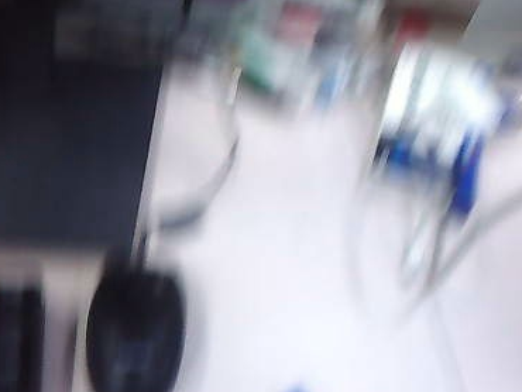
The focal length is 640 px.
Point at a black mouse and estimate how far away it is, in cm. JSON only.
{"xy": [137, 313], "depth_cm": 41.0}
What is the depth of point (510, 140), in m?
0.654
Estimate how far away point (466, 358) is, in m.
0.479
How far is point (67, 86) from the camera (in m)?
0.547
